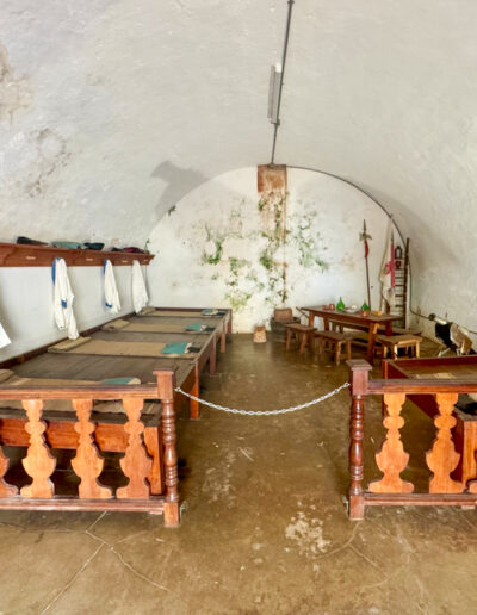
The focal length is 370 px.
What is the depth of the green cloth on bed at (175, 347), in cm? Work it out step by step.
Endpoints: (163, 348), (188, 348)
Actual span ≈ 29.5 cm
Span in the image = 188 - 163 = 25 px
Distance from the camera = focal length × actual span / span in the image = 370 × 29.5 / 25 = 436.6 cm
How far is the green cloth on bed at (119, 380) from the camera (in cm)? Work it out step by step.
Endpoints: (103, 380), (131, 380)
Actual span ≈ 23.1 cm
Span in the image = 131 - 103 = 28 px
Distance from the camera = focal length × actual span / span in the image = 370 × 23.1 / 28 = 305.2 cm
